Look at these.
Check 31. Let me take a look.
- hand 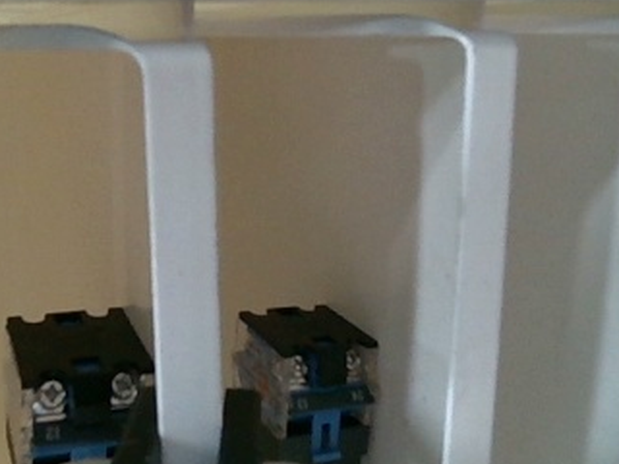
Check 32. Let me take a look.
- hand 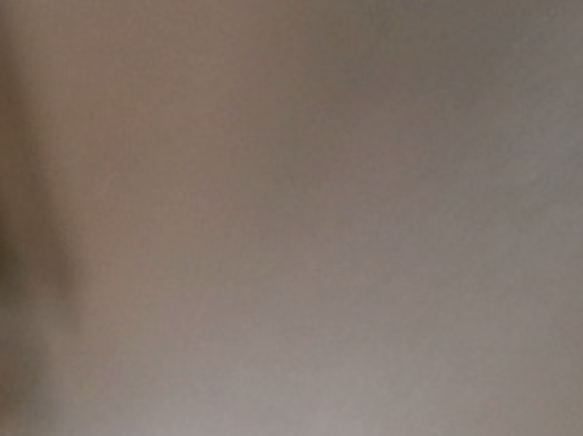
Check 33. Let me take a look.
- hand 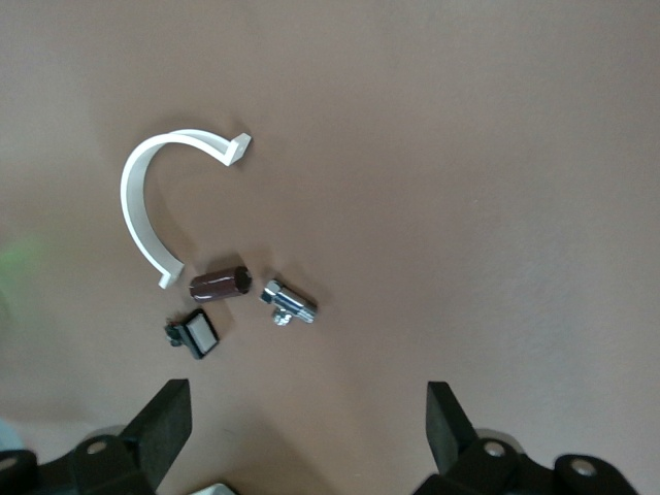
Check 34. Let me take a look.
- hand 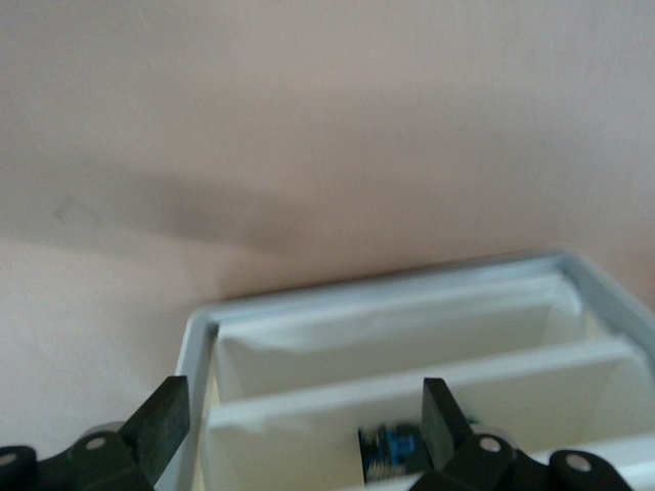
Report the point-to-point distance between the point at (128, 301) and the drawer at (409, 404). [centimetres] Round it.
21
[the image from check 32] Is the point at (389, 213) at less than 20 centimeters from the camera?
no
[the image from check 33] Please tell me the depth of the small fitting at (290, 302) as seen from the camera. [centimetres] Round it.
40
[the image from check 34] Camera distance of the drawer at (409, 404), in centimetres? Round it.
24
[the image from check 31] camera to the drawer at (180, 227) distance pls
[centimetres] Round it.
12
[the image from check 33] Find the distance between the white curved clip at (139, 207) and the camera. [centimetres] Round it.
42
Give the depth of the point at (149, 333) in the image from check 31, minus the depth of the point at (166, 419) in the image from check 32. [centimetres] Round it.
-42
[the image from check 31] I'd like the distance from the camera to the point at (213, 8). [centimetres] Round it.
13
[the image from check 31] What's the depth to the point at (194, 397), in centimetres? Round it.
13
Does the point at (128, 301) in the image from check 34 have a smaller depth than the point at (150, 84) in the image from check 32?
yes
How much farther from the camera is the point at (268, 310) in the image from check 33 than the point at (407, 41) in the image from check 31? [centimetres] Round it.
27
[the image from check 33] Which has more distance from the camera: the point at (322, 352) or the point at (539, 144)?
point at (322, 352)
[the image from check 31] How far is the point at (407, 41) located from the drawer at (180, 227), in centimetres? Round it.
8
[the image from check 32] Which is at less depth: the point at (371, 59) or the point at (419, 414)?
point at (371, 59)
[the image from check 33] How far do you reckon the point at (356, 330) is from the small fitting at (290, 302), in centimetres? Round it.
7
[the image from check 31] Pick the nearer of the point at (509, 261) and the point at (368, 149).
point at (368, 149)
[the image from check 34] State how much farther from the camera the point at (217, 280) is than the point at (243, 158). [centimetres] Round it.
5
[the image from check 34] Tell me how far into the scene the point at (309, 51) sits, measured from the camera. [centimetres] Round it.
21
